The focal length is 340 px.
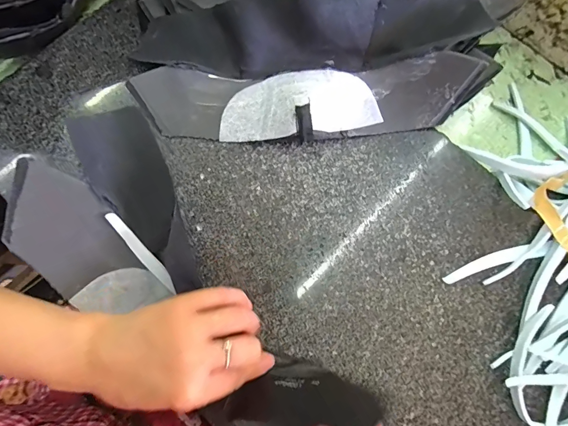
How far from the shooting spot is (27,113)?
1.099ft

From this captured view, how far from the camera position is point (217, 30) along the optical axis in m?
0.320

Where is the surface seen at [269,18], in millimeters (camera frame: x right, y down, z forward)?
(-12, -167, 294)

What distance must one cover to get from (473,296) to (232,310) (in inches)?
8.50

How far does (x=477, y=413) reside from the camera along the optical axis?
0.283m

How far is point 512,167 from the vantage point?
32.5cm

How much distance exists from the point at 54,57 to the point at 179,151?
0.166m

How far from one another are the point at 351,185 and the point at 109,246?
213 mm

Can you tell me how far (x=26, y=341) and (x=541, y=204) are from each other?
0.416 m

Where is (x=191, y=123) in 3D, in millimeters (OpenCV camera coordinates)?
(-89, -86, 332)

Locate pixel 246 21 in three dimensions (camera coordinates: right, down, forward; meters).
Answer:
(-0.033, -0.166, 0.298)

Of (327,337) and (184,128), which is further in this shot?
(184,128)

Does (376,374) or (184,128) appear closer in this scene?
(376,374)

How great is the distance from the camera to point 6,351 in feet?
0.721

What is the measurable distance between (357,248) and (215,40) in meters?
0.234

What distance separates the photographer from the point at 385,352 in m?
0.293

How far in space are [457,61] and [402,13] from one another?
6.6 centimetres

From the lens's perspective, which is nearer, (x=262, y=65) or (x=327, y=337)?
(x=327, y=337)

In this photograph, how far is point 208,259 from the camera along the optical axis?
0.307 meters

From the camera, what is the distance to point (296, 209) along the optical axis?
12.55 inches

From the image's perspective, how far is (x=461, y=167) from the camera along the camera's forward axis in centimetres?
33.1
